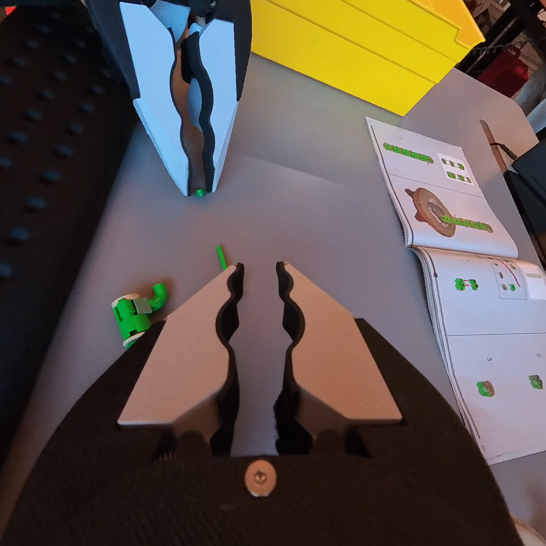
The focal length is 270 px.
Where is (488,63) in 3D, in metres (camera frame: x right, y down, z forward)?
(1.767, -1.705, 2.400)

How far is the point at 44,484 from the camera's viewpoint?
4.9cm

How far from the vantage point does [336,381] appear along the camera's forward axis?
0.235ft

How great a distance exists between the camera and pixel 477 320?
26.4 cm

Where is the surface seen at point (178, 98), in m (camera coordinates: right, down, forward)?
(-0.087, -0.158, 0.257)

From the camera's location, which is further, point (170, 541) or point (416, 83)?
point (416, 83)

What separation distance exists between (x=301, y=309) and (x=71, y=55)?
0.26 m

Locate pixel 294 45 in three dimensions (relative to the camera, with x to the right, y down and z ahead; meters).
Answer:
(0.024, -0.258, 0.329)

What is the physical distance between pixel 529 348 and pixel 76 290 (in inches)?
15.92

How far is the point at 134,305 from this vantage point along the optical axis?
0.15 metres

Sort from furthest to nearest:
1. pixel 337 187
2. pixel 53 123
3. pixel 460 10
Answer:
pixel 460 10 → pixel 337 187 → pixel 53 123

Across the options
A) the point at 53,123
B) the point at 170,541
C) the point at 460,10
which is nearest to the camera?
the point at 170,541

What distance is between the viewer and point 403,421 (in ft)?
0.20

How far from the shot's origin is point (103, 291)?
16.1 centimetres

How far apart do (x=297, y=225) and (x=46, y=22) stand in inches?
9.63

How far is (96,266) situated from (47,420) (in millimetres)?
86

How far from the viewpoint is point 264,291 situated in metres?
0.20

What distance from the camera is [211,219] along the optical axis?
21.4 centimetres

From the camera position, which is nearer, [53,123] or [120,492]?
[120,492]

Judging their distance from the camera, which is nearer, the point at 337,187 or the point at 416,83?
the point at 337,187

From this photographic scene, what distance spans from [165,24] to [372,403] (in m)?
0.24

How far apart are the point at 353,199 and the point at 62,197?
0.808 feet

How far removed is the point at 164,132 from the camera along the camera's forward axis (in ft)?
0.58
